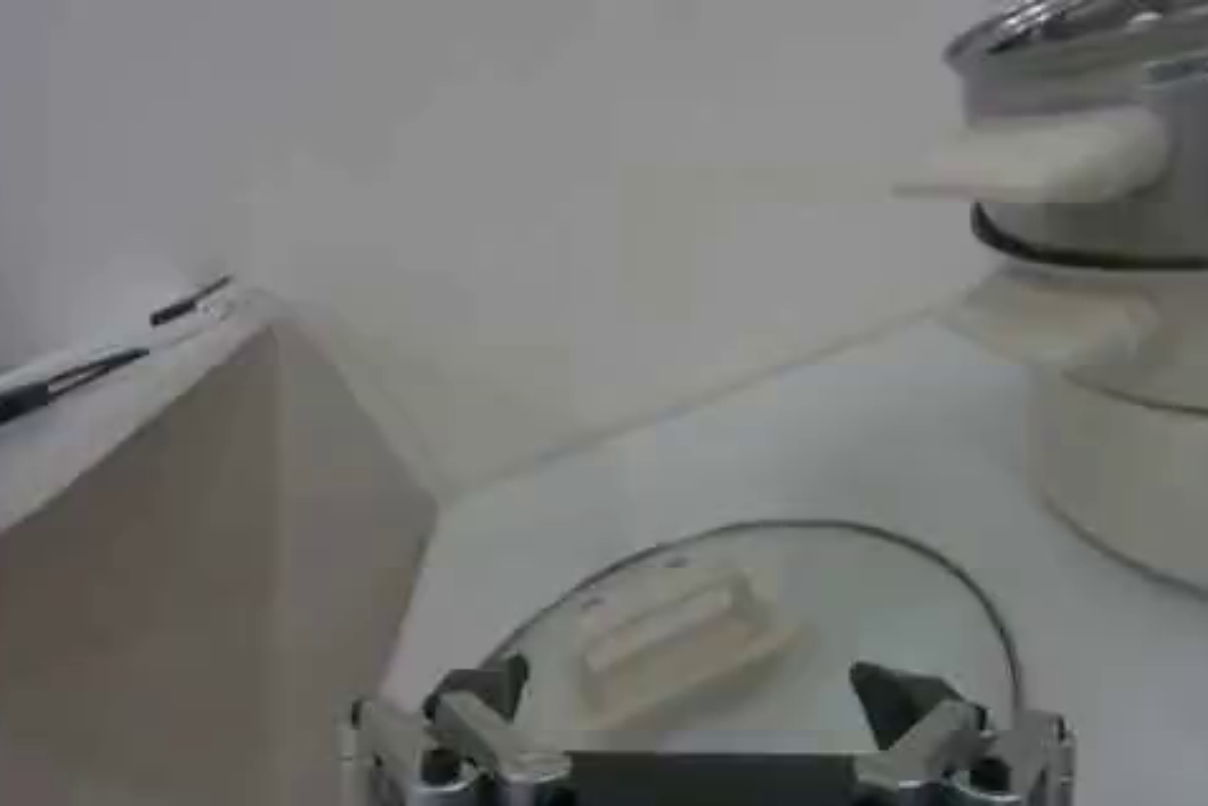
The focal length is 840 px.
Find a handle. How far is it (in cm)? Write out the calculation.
Location: (1069, 155)
Edge pixels: (926, 172), (1171, 149)
Apparent span = √((1171 − 926)² + (172 − 149)²) = 246 px
Real span ≈ 7.6 cm
Distance from the camera = focal length × real span / apparent span = 840 × 7.6 / 246 = 26.0 cm
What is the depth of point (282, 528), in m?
0.705
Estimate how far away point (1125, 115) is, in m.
0.253
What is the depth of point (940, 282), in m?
0.671
